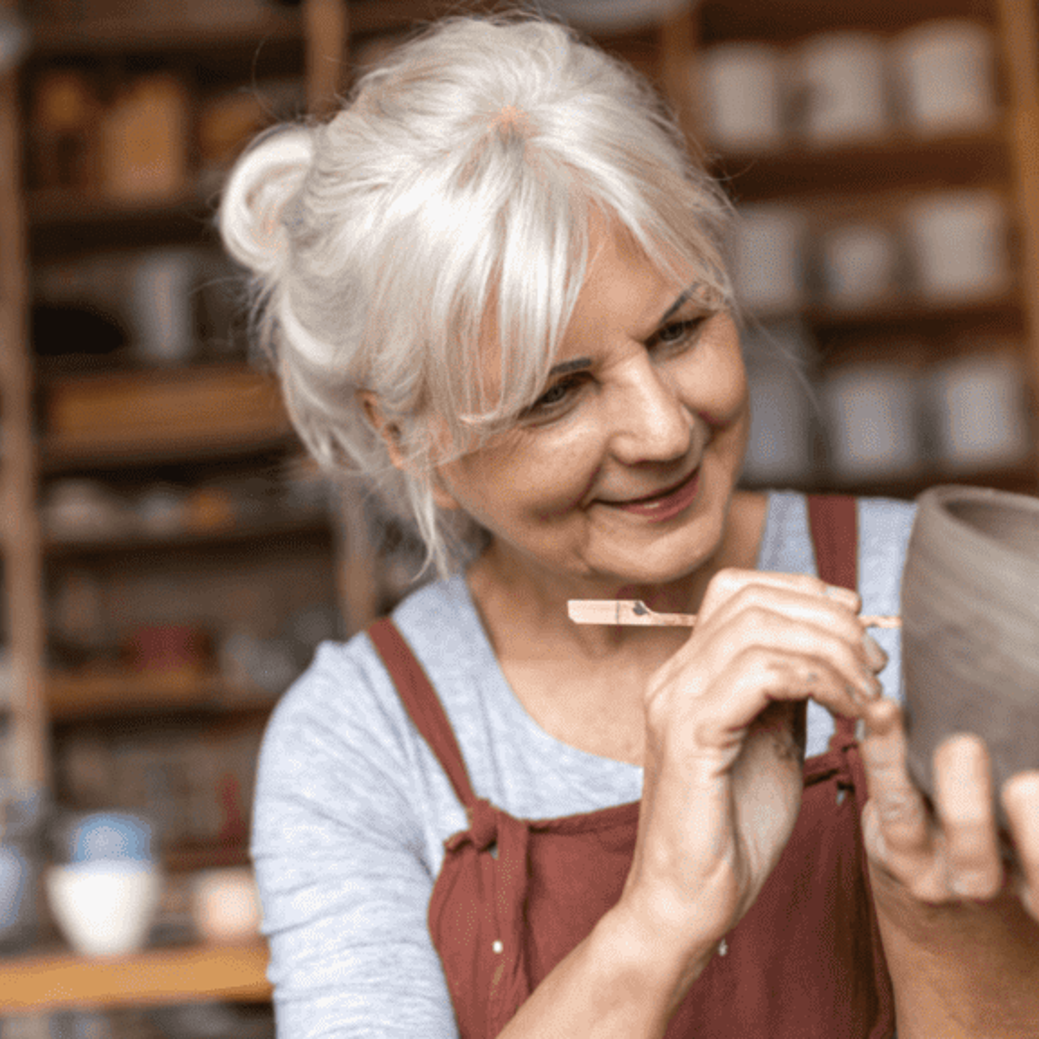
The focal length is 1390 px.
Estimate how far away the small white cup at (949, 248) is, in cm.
330.7
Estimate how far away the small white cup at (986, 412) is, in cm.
323.6
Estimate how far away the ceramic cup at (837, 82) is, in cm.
332.6
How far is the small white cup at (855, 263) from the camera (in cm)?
332.4
